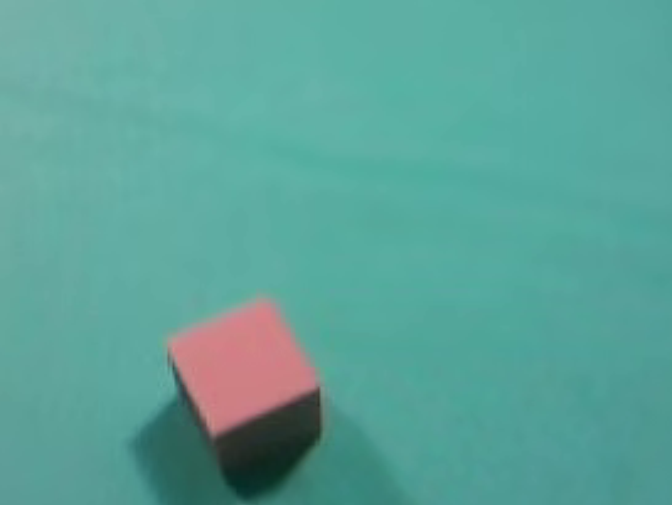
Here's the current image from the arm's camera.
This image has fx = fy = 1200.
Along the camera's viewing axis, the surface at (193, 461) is 31.3cm out.
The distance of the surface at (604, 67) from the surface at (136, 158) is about 14.6cm.
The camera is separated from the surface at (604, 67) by 37.4cm.
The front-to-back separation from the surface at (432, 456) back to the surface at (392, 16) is 7.4cm.
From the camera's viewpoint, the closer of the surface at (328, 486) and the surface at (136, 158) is the surface at (328, 486).
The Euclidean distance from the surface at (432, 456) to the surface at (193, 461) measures 6.2cm.
